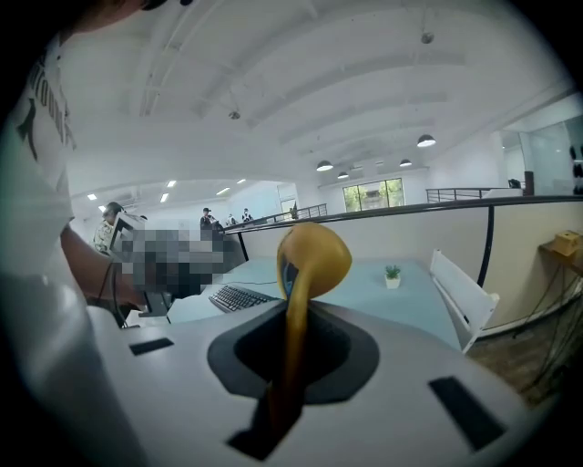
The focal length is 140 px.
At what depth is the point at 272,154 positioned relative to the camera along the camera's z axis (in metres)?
4.28

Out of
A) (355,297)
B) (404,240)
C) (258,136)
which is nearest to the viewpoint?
(355,297)

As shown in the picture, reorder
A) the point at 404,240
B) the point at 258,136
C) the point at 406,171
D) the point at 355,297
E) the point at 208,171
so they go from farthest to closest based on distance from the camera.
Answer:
the point at 406,171, the point at 258,136, the point at 208,171, the point at 404,240, the point at 355,297

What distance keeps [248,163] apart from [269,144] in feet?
3.70

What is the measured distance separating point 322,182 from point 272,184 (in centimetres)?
255.0

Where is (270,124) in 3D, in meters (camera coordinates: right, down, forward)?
(-0.777, -3.028, 3.296)

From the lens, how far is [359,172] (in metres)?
5.83

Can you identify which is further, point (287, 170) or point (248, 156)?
point (287, 170)

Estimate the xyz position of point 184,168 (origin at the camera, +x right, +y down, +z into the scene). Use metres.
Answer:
(-2.341, -1.290, 2.216)

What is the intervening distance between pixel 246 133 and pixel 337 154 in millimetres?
4002

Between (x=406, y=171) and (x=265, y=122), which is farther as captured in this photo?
(x=406, y=171)

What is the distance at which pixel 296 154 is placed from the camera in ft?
16.95

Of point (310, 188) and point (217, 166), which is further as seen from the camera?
point (310, 188)

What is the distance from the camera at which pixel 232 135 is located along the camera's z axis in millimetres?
2964

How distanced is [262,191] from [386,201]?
5798 millimetres

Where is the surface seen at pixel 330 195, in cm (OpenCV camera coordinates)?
(163.8, -172.9, 657.1)

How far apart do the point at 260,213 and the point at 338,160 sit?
4.49 meters

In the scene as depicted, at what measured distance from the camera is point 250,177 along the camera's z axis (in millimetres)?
3711

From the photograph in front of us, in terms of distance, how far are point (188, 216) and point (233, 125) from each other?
14.162 ft

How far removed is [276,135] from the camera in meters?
3.85

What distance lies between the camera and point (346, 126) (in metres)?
3.74

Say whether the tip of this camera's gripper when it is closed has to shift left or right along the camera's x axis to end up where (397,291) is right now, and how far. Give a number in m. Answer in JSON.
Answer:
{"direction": "right", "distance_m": 0.386}

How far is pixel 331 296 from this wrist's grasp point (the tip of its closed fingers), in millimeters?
469

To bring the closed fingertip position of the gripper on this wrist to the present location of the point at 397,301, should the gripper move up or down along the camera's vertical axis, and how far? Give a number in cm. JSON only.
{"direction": "down", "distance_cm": 19.3}

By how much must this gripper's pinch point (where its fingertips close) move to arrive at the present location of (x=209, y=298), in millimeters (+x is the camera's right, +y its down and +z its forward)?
(-447, 299, 483)

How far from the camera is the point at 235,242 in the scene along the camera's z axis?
129.7cm

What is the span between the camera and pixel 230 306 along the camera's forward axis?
19.70 inches
